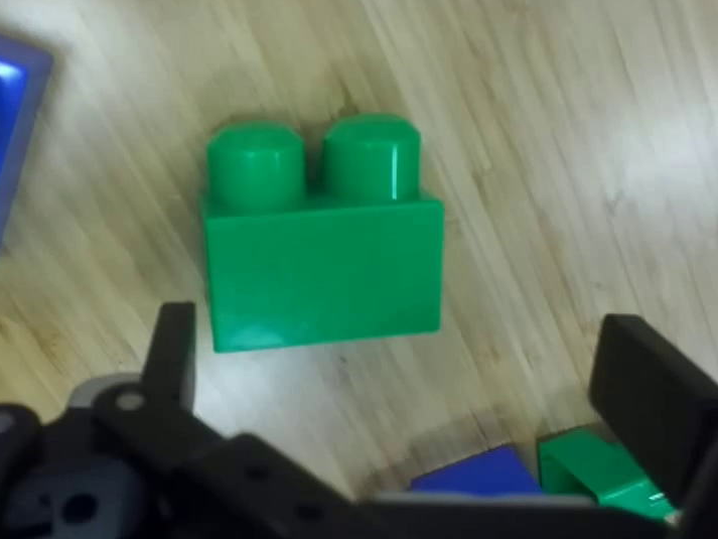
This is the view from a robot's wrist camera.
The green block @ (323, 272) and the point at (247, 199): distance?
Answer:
2.8 centimetres
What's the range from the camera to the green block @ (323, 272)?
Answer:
19.2 centimetres
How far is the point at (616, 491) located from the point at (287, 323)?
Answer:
11.7 centimetres
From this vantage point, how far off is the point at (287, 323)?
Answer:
19.4 centimetres
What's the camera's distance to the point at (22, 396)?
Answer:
21.7 centimetres
